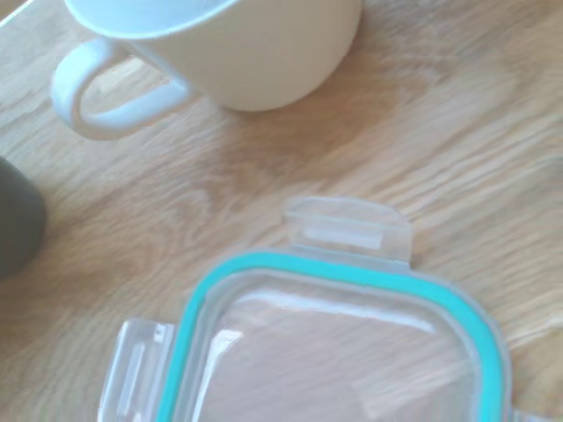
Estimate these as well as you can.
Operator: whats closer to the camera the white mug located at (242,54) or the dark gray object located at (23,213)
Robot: The white mug
